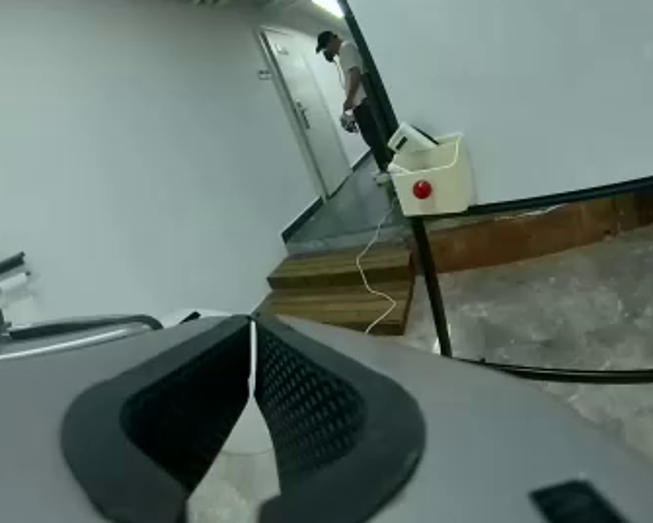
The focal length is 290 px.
Find out if the spot at 78,166 is farther than 6 ft from the camera Answer: No.
Under 4.3 ft from the camera, the spot at 234,301? Answer: No.
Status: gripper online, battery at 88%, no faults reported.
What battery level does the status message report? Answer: The battery is at 88%.
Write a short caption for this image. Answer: A gripper's-eye view of a room with wooden steps and a person by a door.
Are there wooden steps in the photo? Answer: Yes, there are.
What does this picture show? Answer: A tilted view past a gripper's dark jaws shows a room with pale walls, wooden steps, a cream container with a red button on its front, and a person standing near a door.
Please give distance of the spot at 139,49 from the point @ 429,178. Give it in feet. Answer: About 6.1 ft.
